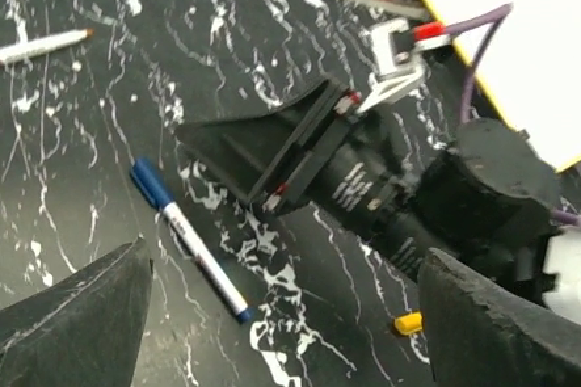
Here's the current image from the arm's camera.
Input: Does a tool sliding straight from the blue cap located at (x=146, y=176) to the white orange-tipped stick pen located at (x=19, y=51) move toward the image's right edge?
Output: no
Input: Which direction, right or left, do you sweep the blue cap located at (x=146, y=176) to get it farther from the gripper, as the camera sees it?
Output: left
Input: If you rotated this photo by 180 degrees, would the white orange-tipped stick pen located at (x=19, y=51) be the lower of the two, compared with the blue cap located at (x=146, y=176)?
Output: yes
